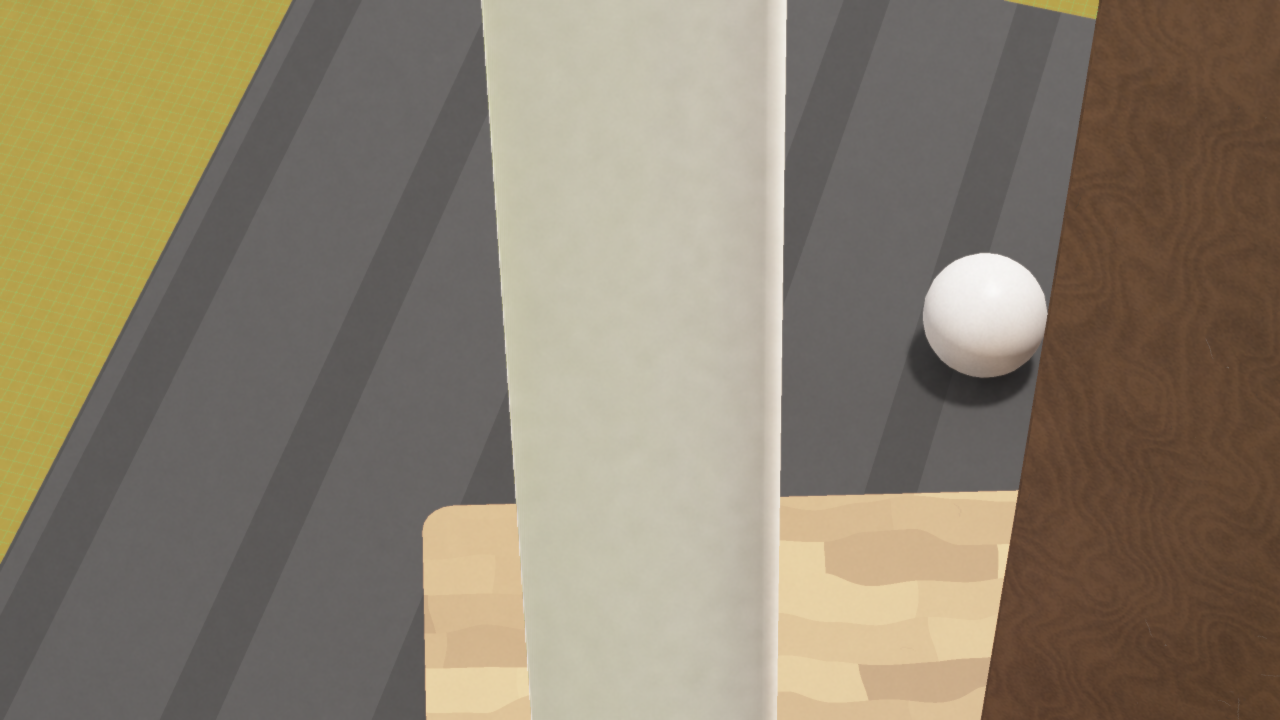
<question>How far does pixel 1015,305 lie from the point of view of this shot?</question>
<answer>Depth: 101.6 cm.</answer>
<question>How far is the ball at 985,315 from me, looking through this camera?</question>
<answer>101.4 cm.</answer>
<question>please estimate depth for pixel 1039,302</question>
<answer>102.3 cm from the camera.</answer>
<question>What's the z-distance of pixel 1106,538 from the camera?</question>
<answer>Around 69.7 cm.</answer>
<question>depth from camera for pixel 1021,412</question>
<answer>Its depth is about 103.2 cm.</answer>
<question>How far into the scene is pixel 1037,317, counting from the camera?</question>
<answer>Approximately 102.1 cm.</answer>
<question>Depth estimate for pixel 970,32, please.</question>
<answer>Its depth is about 113.9 cm.</answer>
<question>Work out how far pixel 922,330 is from the camera's viewpoint.</question>
<answer>The depth is 105.2 cm.</answer>
